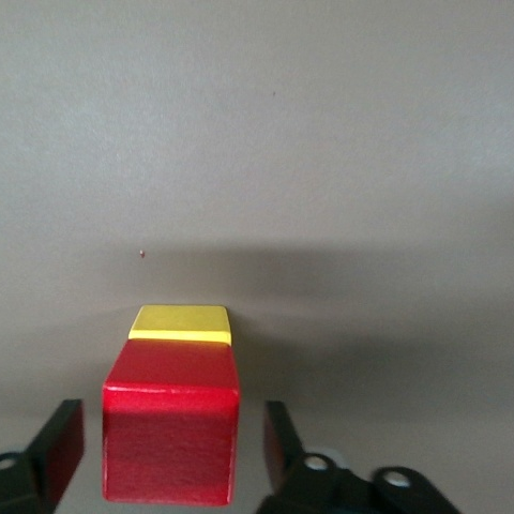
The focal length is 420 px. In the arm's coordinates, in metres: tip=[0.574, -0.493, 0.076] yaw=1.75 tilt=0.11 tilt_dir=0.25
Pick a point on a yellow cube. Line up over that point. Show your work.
Yellow cube: pixel (203, 323)
Spot straight below the gripper: (173, 418)
Error right in the image: about 0.014 m
Error up in the image: about 0.021 m
Image right, in the arm's axes = (cos(yaw), sin(yaw)) = (cos(1.75), sin(1.75)) = (-0.178, 0.984)
Image up, in the arm's axes = (-sin(yaw), cos(yaw)) = (-0.984, -0.178)
Move = error right * image right + error up * image up = 0.014 * (-0.178, 0.984) + 0.021 * (-0.984, -0.178) = (-0.023, 0.010) m
New position = tip + move = (0.574, -0.493) + (-0.023, 0.010) = (0.551, -0.483) m
Length of the move = sqrt((-0.023)^2 + 0.010^2) = 0.025 m
Lined up before moving (within 0.02 m)? 0.025 >= 0.02, so no
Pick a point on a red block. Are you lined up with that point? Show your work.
Red block: pixel (170, 391)
Spot straight below the gripper: (173, 418)
Error right in the image: about 0.001 m
Error up in the image: about 0.022 m
Image right, in the arm's axes = (cos(yaw), sin(yaw)) = (cos(1.75), sin(1.75)) = (-0.178, 0.984)
Image up, in the arm's axes = (-sin(yaw), cos(yaw)) = (-0.984, -0.178)
Move = error right * image right + error up * image up = 0.001 * (-0.178, 0.984) + 0.022 * (-0.984, -0.178) = (-0.022, -0.003) m
New position = tip + move = (0.574, -0.493) + (-0.022, -0.003) = (0.552, -0.496) m
Length of the move = sqrt((-0.022)^2 + (-0.003)^2) = 0.022 m
Lined up (within 0.02 m)? 0.022 >= 0.02, so no
